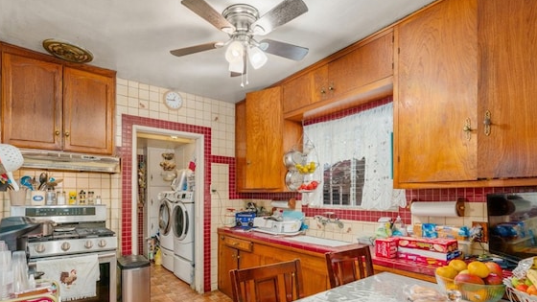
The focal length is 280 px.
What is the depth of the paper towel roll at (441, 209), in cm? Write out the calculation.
Edges: (410, 208), (465, 209)
Actual size ≈ 39.2 cm
Size in the image = √((465 − 410)² + (209 − 208)²) = 55 px
Distance = focal length × actual size / size in the image = 280 × 39.2 / 55 = 199.6 cm
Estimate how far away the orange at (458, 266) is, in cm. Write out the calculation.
Edges: (447, 265), (467, 265)
Actual size ≈ 9.2 cm
Size in the image = 467 − 447 = 20 px
Distance = focal length × actual size / size in the image = 280 × 9.2 / 20 = 128.8 cm
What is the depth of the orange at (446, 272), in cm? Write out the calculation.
Edges: (435, 270), (457, 273)
Actual size ≈ 10.1 cm
Size in the image = √((457 − 435)² + (273 − 270)²) = 22 px
Distance = focal length × actual size / size in the image = 280 × 10.1 / 22 = 128.5 cm
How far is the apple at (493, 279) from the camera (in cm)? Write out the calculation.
Edges: (484, 279), (503, 279)
Actual size ≈ 7.9 cm
Size in the image = 503 − 484 = 19 px
Distance = focal length × actual size / size in the image = 280 × 7.9 / 19 = 116.4 cm
